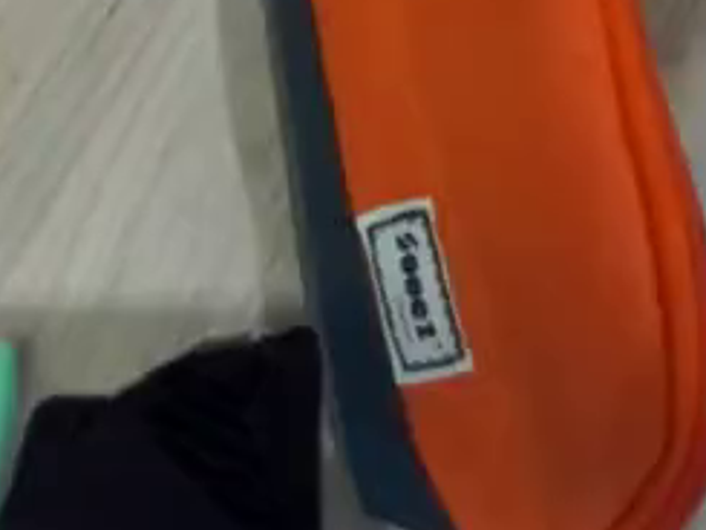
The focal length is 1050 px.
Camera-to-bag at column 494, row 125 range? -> 7.7 in.
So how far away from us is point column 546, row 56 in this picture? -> 7.4 in.
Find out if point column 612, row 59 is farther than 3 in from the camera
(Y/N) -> Y.
